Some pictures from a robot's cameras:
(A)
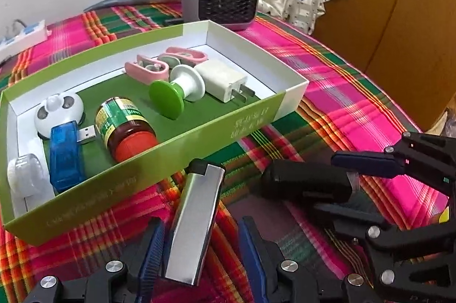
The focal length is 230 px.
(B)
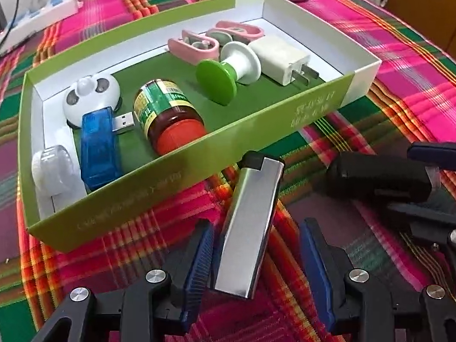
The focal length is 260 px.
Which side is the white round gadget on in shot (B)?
left

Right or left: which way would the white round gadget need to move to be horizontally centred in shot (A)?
right

